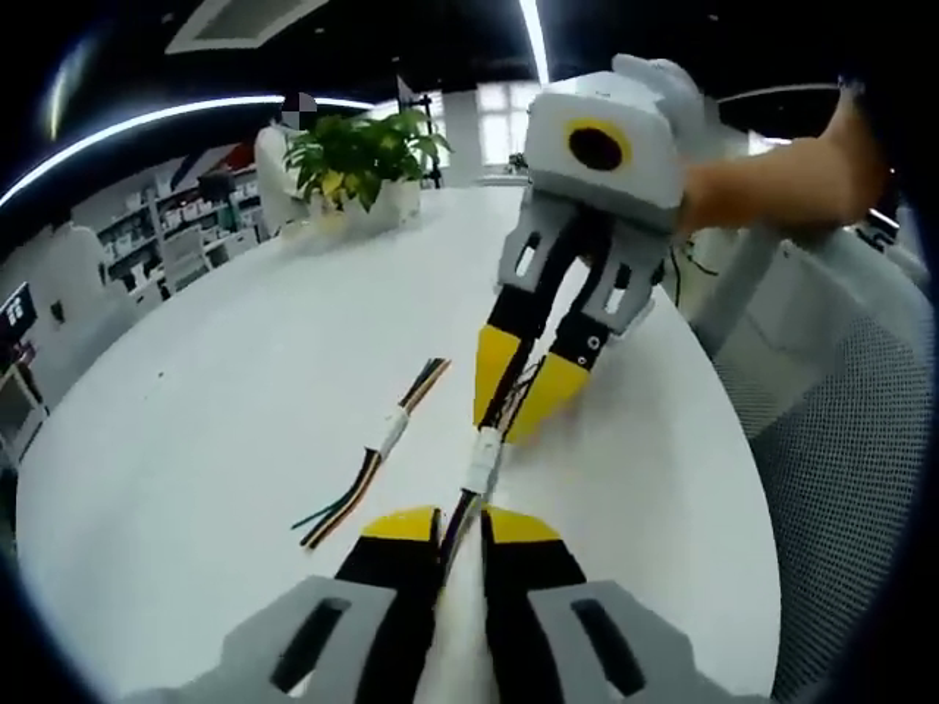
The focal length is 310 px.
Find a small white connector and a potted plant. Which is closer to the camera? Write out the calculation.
Small white connector: pixel (487, 448), depth ≈ 13.9 cm
Potted plant: pixel (360, 167), depth ≈ 52.4 cm
Comparison: 13.9 < 52.4
Closer to the camera: small white connector
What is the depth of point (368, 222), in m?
0.626
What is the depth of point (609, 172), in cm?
10.4
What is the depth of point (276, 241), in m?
0.908
